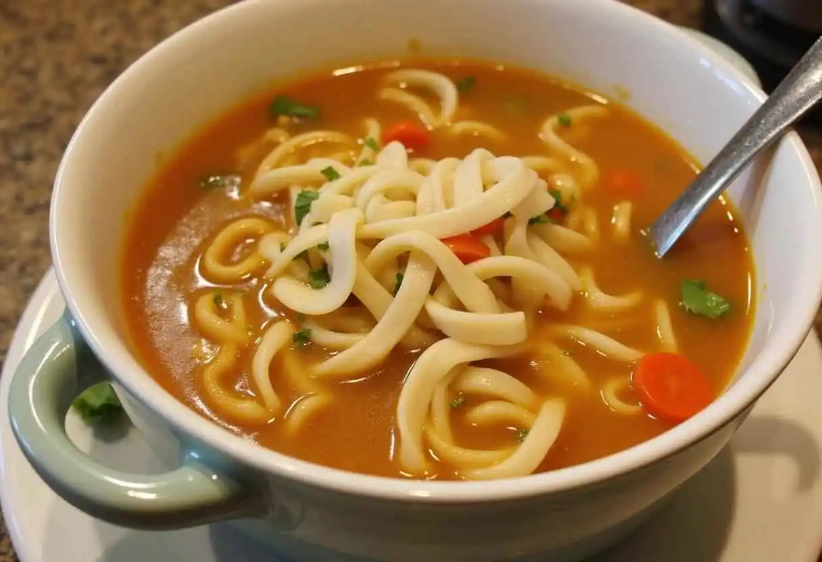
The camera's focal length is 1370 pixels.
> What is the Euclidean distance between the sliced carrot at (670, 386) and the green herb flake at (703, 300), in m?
around 0.026 meters
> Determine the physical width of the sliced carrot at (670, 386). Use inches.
around 0.6 inches
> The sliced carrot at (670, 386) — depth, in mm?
around 267 millimeters
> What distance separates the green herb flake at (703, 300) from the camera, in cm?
around 28.4 centimeters
